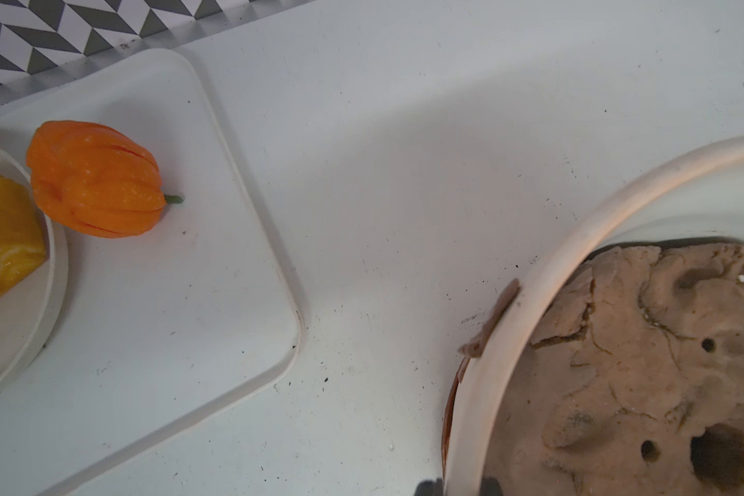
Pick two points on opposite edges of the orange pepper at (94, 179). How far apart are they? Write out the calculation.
Real span ≈ 6.2 cm
Edge pixels: (73, 228), (117, 130)
Span in pixels = √((117 - 73)² + (228 - 130)²) = 107 px
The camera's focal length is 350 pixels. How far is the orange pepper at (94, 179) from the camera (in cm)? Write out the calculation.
Depth = focal length × real span / span in pixels = 350 × 6.2 / 107 = 20.3 cm
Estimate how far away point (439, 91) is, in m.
0.27
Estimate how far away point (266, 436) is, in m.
0.23
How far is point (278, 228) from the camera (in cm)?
24.9
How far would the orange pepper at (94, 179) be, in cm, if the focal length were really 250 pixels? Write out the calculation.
Depth = focal length × real span / span in pixels = 250 × 6.2 / 107 = 14.5 cm
